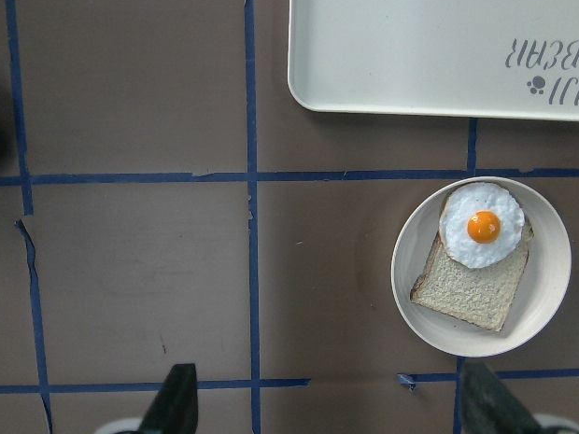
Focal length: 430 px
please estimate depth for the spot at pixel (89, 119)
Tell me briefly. I'd estimate 45.4 cm.
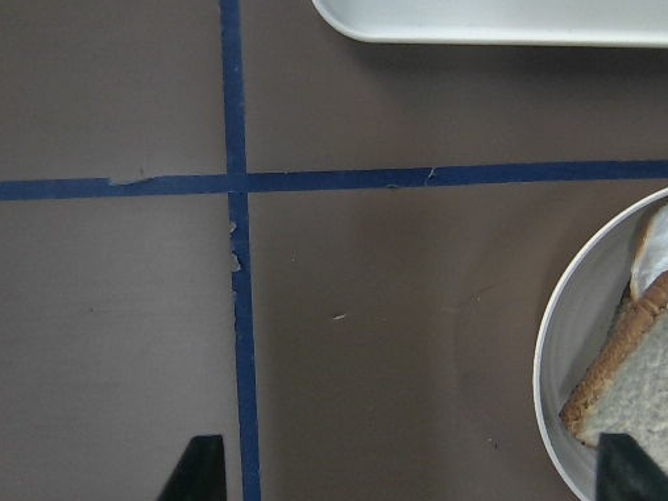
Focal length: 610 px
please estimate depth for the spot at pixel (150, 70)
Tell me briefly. I'd estimate 30.4 cm.
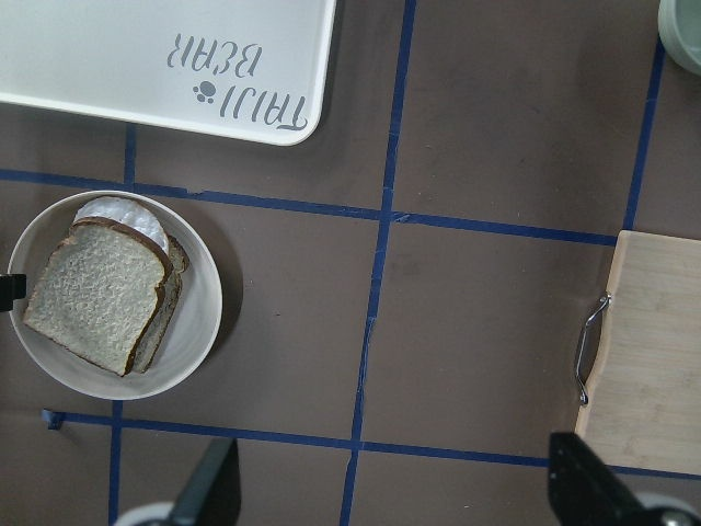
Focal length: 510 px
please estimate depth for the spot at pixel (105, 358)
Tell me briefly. I'd estimate 47.0 cm.
